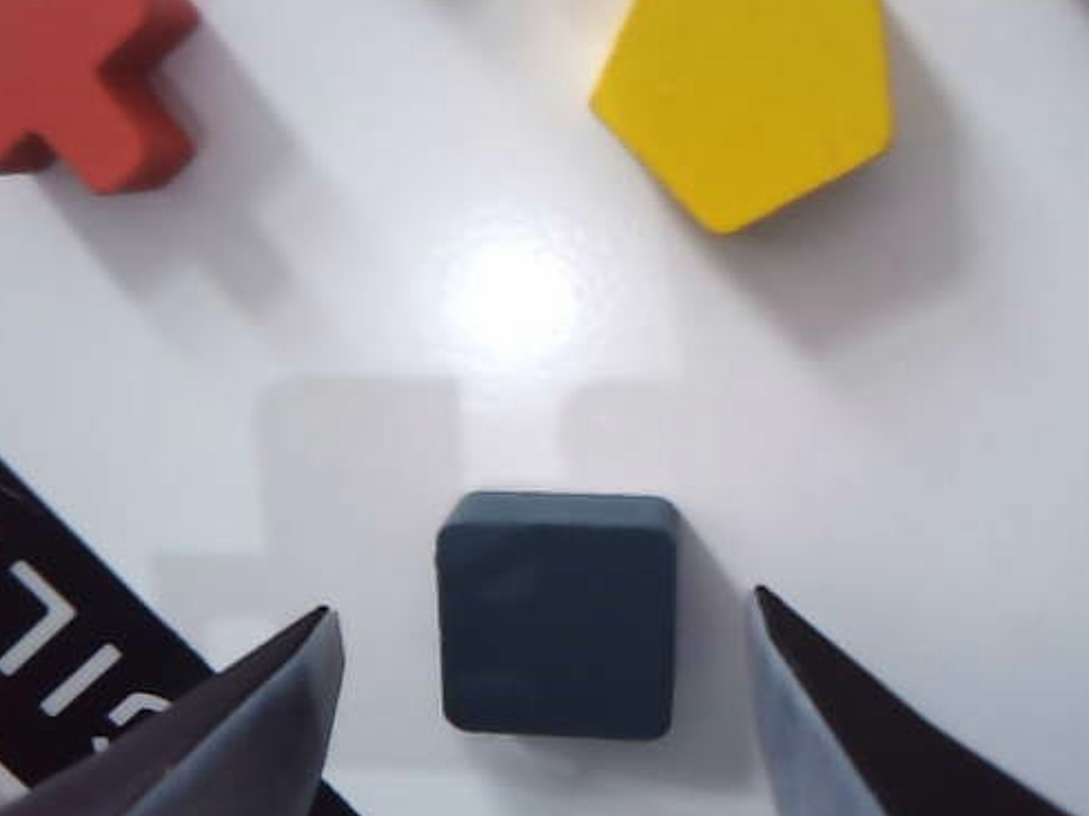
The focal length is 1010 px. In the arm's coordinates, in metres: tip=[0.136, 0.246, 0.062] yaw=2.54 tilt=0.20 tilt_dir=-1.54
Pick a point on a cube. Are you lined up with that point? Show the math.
Cube: at (555, 608)
Going straight down, the gripper lands at: (540, 626)
Error right in the image ~ 0.003 m
Error up in the image ~ 0.003 m
Image right, in the arm's axes = (cos(yaw), sin(yaw)) = (cos(2.54), sin(2.54)) = (-0.824, 0.566)
Image up, in the arm's axes = (-sin(yaw), cos(yaw)) = (-0.566, -0.824)
Move = error right * image right + error up * image up = 0.003 * (-0.824, 0.566) + 0.003 * (-0.566, -0.824) = (-0.004, -0.001) m
New position = tip + move = (0.136, 0.246) + (-0.004, -0.001) = (0.132, 0.245) m
Length of the move = sqrt((-0.004)**2 + (-0.001)**2) = 0.004 m
Lined up (within 0.02 m)? 0.004 < 0.02, so yes
